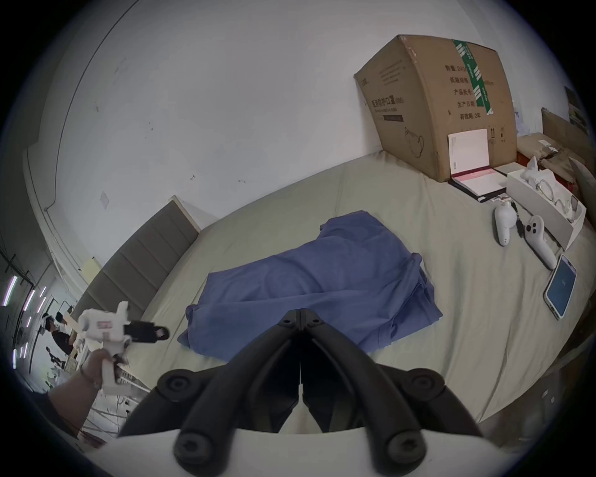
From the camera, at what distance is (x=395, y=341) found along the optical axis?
213 millimetres

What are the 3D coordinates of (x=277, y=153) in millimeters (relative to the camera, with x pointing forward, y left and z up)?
(1001, 123, 524)

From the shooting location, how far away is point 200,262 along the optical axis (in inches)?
31.06

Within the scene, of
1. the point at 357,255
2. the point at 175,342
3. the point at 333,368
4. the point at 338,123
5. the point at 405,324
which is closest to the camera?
the point at 333,368

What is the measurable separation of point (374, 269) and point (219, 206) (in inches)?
47.61

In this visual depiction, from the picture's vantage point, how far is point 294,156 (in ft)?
3.295

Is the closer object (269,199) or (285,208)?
(285,208)

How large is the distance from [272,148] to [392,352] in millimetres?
1103

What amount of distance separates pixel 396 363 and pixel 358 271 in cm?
19.2

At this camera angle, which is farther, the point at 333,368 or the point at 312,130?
the point at 312,130

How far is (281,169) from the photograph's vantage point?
1.058 meters

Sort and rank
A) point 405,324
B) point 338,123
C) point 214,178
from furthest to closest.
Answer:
point 214,178, point 338,123, point 405,324

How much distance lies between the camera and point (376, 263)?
33.3 cm

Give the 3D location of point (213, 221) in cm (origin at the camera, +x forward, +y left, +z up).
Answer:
(131.8, 68.6, 13.9)

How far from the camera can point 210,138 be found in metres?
0.937

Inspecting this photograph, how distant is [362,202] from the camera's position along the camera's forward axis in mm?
552

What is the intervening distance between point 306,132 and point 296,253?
0.815m

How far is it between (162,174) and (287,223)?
3.938 feet

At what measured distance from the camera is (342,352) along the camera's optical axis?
64 millimetres

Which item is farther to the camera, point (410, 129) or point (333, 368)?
point (410, 129)

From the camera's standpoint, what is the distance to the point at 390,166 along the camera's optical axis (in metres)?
0.684

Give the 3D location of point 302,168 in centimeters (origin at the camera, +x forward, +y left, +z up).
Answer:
(104.9, -2.8, 43.8)

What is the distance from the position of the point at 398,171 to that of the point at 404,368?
691 millimetres
